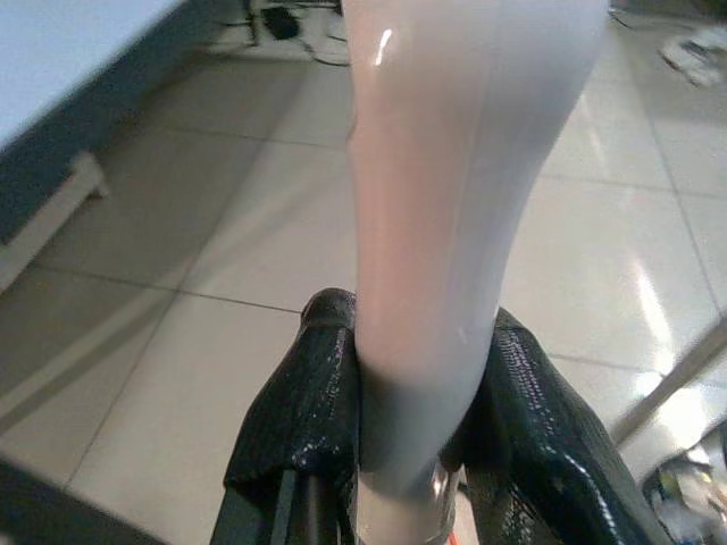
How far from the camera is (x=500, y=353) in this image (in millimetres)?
66

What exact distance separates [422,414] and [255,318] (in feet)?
2.644

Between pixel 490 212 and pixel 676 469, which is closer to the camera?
pixel 490 212

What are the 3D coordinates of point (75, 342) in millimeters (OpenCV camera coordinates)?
(-521, 124, 813)

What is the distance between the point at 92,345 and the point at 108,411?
5.28 inches

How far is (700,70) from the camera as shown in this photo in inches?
54.28

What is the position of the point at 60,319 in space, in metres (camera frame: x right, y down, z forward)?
(-0.564, 0.086, 0.838)

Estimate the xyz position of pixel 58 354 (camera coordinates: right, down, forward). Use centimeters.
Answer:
(-54.2, 14.4, 79.9)

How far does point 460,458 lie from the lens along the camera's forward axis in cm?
7.5

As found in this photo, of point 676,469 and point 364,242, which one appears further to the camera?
point 676,469

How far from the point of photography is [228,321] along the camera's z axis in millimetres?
838

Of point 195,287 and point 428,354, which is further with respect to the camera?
point 195,287

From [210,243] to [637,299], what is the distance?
2.789 ft

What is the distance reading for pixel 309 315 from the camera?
0.076 metres

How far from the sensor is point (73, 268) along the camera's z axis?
90.5 cm

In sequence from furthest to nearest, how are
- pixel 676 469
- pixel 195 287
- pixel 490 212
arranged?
pixel 195 287, pixel 676 469, pixel 490 212

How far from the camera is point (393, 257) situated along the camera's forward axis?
0.187 feet

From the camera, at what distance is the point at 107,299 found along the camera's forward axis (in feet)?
2.836

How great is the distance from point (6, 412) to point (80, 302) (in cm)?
21.3

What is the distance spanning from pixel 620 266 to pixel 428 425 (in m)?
0.994

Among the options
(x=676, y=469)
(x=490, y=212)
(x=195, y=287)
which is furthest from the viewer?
(x=195, y=287)

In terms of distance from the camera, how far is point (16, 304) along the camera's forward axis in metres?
0.853
